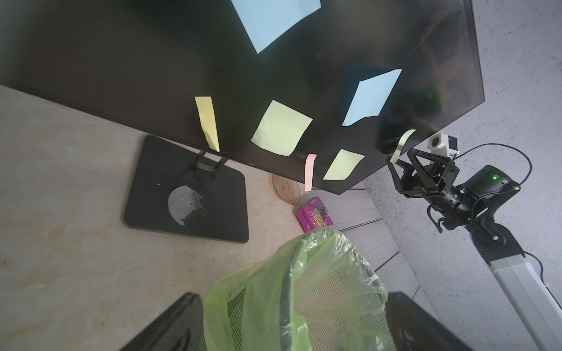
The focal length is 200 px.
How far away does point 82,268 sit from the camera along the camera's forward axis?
0.270 m

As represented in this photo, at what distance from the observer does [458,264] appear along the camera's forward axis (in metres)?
0.643

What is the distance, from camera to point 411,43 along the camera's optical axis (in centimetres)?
25.1

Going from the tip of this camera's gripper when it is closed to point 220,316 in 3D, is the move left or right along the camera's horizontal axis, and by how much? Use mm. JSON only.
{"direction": "left", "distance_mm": 78}

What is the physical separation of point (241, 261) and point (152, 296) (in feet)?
0.604

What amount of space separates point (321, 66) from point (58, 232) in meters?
0.412

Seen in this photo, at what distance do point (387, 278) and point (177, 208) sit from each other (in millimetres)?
777

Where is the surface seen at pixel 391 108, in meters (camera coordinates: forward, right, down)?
(0.337, 0.182, -0.119)

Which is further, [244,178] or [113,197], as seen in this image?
[244,178]

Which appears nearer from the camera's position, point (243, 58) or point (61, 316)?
point (243, 58)

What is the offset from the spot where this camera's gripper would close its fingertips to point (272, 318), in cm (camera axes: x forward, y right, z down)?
(7.3, -1.1, 5.8)

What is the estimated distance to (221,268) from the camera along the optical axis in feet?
1.363

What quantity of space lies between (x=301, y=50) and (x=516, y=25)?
0.761 m

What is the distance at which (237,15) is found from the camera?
186 mm

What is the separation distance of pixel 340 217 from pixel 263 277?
0.703 m

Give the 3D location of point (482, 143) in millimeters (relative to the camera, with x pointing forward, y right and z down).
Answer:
(596, 599, -113)

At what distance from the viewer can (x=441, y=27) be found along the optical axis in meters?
0.243

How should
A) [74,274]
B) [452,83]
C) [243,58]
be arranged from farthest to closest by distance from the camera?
[452,83] → [74,274] → [243,58]

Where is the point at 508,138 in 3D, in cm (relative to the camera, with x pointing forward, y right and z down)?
(56.6, 64.3, -12.1)

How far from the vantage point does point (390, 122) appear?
1.202 feet

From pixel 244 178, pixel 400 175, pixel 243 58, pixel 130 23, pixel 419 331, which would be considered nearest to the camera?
pixel 419 331

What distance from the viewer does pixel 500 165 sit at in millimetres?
577

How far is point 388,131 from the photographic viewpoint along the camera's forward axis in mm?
387

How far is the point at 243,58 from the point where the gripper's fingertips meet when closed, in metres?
0.223

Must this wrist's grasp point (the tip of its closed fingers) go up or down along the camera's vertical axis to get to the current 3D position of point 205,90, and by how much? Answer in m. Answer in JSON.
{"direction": "up", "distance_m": 0.155}

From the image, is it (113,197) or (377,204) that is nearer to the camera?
(113,197)

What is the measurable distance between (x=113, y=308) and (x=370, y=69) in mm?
473
